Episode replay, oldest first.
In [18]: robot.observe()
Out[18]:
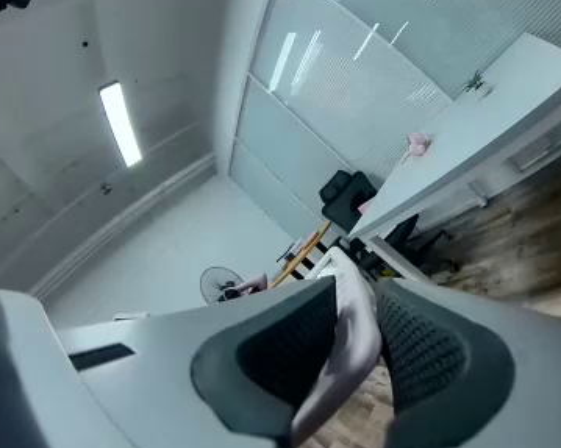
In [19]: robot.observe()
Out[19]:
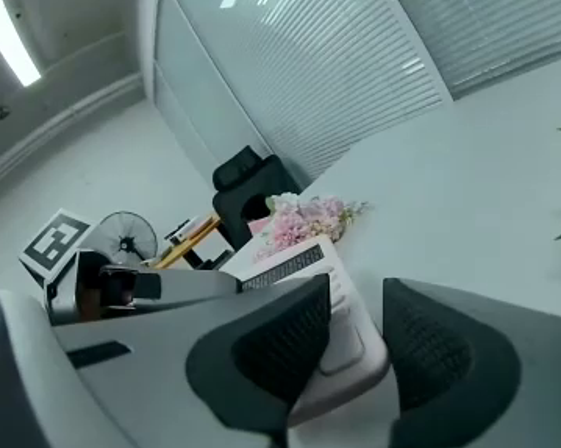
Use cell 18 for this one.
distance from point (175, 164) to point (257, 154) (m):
1.9
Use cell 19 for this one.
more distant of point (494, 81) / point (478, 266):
point (494, 81)
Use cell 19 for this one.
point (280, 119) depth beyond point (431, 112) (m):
0.7
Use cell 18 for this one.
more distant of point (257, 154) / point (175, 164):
point (175, 164)
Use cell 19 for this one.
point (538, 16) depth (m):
0.2
